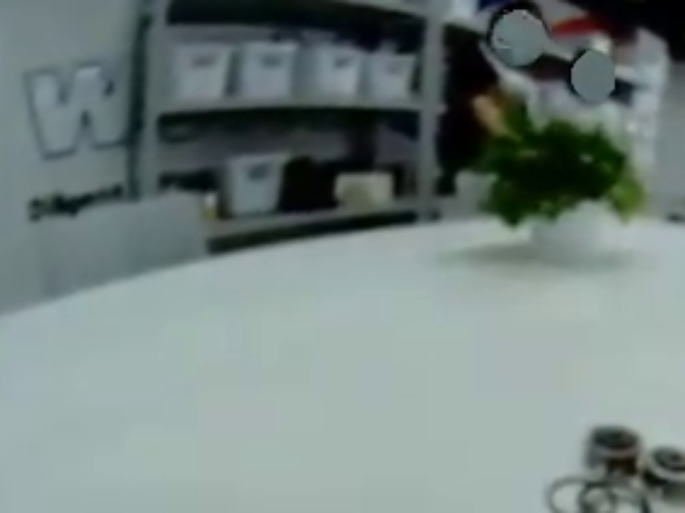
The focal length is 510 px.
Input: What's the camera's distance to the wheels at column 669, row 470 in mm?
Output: about 244 mm
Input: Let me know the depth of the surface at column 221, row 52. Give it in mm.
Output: about 2152 mm
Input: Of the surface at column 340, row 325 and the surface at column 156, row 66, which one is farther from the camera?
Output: the surface at column 156, row 66
